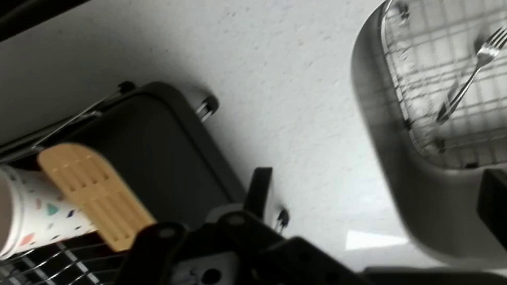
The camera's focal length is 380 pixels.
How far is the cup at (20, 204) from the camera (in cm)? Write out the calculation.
True span ≈ 7.7 cm
Opposite edges: (9, 166), (34, 248)
Span in the image = √((34 − 9)² + (248 − 166)²) = 86 px
Distance from the camera = focal length × true span / span in the image = 380 × 7.7 / 86 = 34.0 cm
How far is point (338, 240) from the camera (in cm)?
55.2
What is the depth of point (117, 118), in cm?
33.6
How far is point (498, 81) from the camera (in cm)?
58.4
